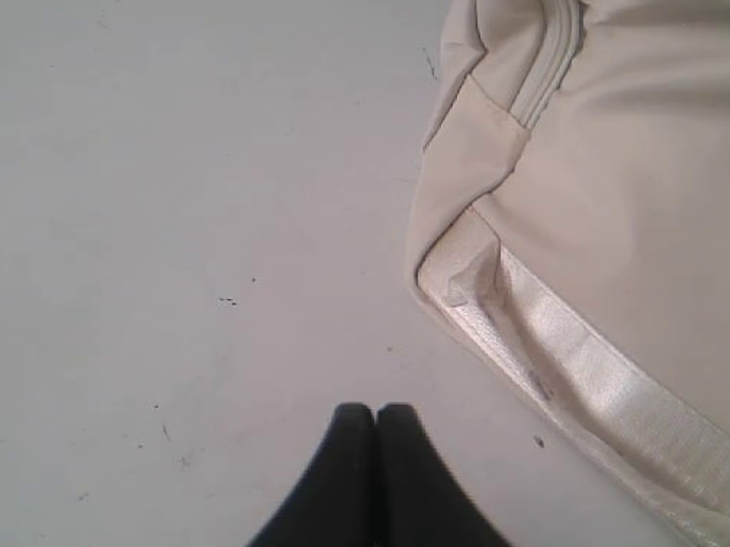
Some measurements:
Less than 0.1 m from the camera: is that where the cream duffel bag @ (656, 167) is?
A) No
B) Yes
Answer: A
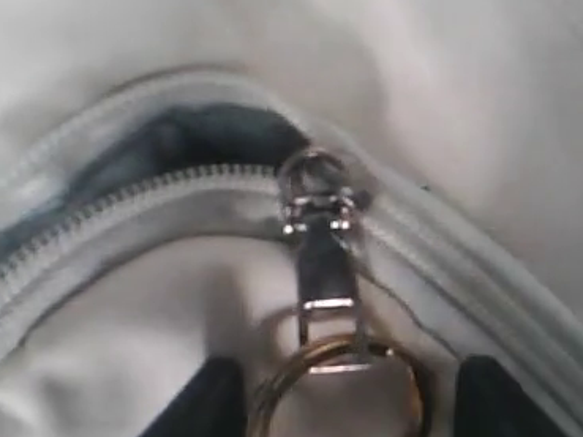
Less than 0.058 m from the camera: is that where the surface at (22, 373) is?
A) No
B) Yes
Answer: A
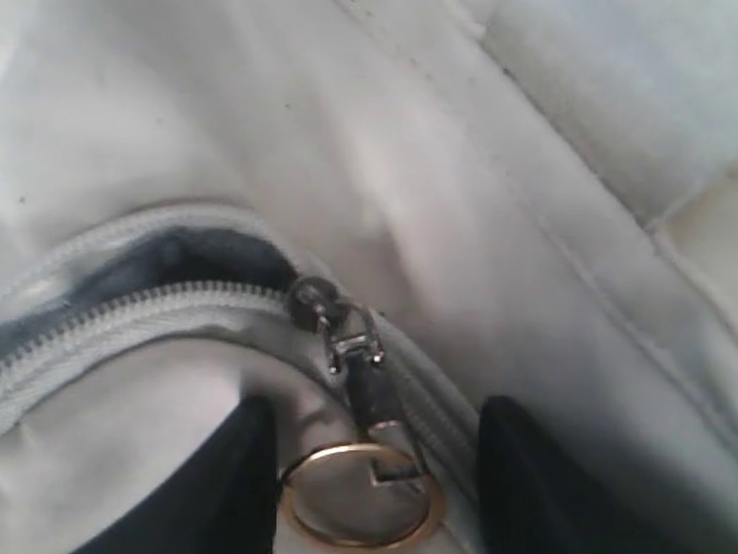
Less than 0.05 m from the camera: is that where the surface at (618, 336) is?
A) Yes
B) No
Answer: B
